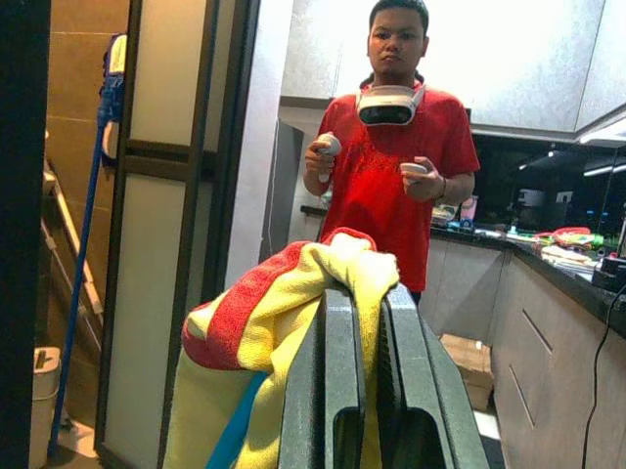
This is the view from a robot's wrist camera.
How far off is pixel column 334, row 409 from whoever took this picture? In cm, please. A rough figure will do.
About 6 centimetres
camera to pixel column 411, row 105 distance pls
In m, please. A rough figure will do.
About 1.02 metres
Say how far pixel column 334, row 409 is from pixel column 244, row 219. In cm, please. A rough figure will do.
About 116 centimetres
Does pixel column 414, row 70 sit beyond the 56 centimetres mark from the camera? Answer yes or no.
Yes
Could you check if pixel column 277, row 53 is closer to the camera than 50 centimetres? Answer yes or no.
No
